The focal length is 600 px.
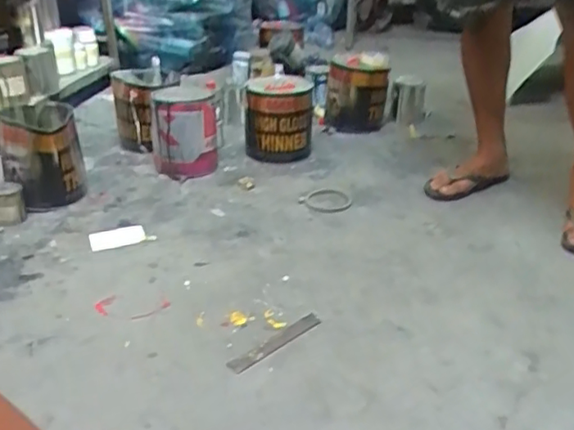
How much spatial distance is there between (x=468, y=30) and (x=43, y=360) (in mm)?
1046

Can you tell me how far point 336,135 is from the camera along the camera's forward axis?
1.715 m

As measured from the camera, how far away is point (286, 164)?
1.523 m

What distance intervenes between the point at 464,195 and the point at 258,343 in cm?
68.0

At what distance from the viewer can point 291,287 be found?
1034 mm

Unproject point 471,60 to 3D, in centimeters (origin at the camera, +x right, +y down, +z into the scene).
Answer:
(40.4, -34.0, 130.5)

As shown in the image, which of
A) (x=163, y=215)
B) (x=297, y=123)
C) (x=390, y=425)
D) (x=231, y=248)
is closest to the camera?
(x=390, y=425)

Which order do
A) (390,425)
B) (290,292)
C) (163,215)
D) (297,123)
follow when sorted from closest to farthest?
(390,425) → (290,292) → (163,215) → (297,123)

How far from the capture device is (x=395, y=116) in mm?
1832

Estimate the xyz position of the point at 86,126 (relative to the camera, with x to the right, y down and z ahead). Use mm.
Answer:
(-660, -292, 1958)

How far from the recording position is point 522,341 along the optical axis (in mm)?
920

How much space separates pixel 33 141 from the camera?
4.418 feet

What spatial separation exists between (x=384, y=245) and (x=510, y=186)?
496mm

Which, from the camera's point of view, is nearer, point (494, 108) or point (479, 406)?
point (479, 406)

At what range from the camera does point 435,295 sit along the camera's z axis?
98.7cm

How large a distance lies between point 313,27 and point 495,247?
1882 mm

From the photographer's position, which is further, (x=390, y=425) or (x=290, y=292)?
(x=290, y=292)

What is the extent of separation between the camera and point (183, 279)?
3.559 ft

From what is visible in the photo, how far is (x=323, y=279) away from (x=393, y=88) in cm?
92.4

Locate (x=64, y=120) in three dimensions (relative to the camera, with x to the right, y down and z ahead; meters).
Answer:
(-0.483, -0.205, 1.291)

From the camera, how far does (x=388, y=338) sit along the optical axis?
906 mm

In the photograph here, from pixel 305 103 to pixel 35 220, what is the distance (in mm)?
710

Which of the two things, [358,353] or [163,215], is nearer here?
[358,353]
